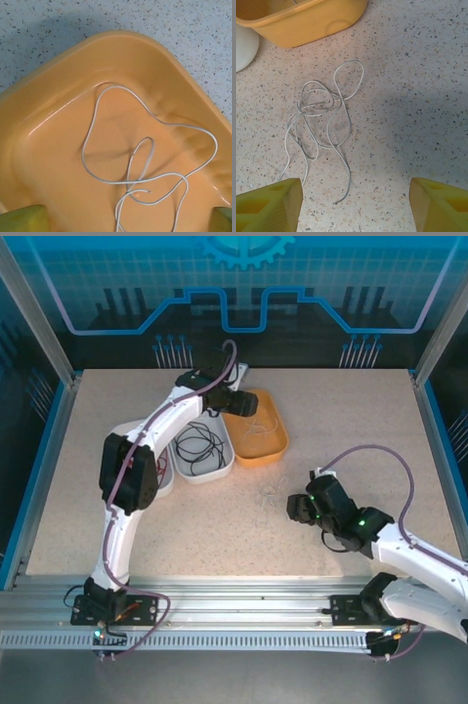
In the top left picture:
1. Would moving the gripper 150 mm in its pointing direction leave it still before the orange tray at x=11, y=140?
no
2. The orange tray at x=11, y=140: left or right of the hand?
left
